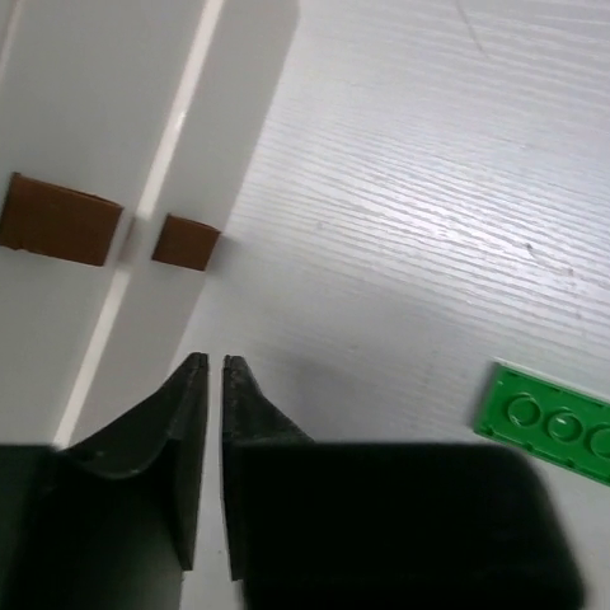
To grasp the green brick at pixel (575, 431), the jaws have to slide right.
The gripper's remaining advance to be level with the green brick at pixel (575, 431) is 0.4 inches.
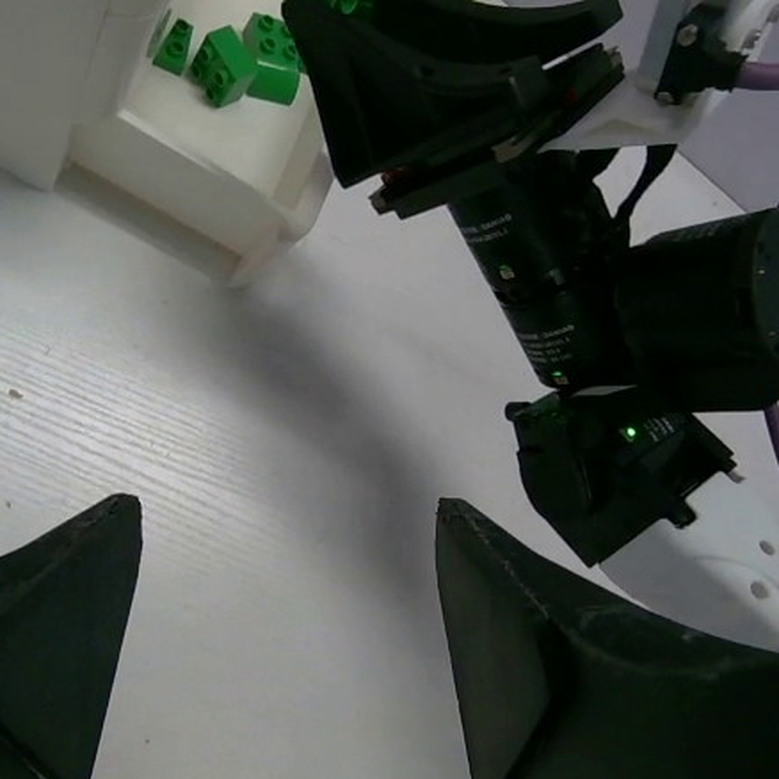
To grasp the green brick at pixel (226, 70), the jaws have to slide left.
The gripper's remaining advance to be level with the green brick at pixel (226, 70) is 13.8 inches.
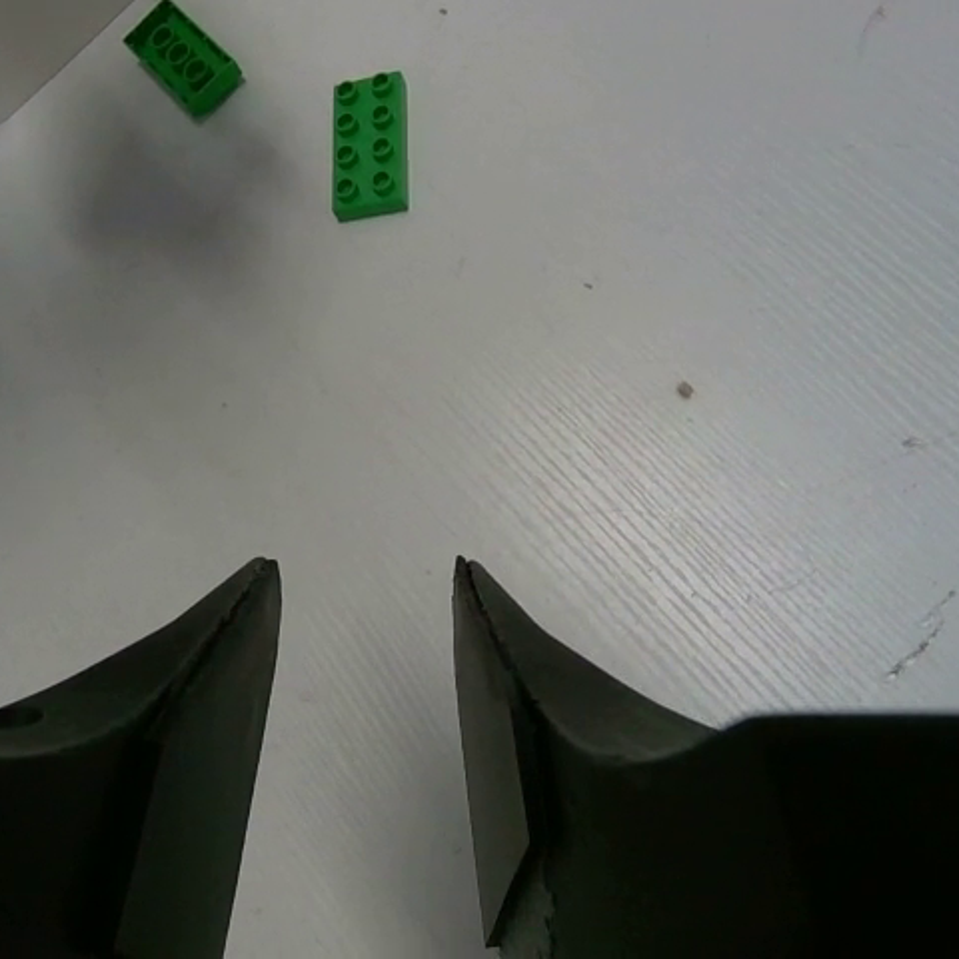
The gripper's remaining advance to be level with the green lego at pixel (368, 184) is 8.9 inches.
